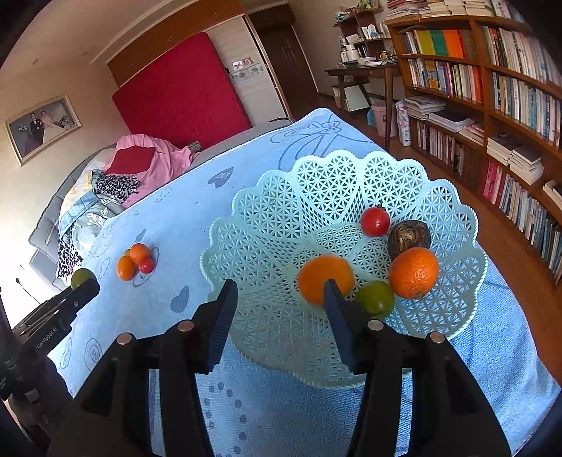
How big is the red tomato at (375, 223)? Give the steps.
Physical span ≈ 2.8 cm
Endpoints: (375, 206), (375, 237)
Apparent span = 237 − 206 = 31 px
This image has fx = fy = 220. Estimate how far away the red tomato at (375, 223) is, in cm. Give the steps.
Depth = focal length × physical span / apparent span = 220 × 2.8 / 31 = 19.9 cm
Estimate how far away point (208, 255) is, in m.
0.162
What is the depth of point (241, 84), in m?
2.688
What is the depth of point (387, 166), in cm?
19.4
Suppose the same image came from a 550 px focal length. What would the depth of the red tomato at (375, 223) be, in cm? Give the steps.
Depth = focal length × physical span / apparent span = 550 × 2.8 / 31 = 49.7 cm
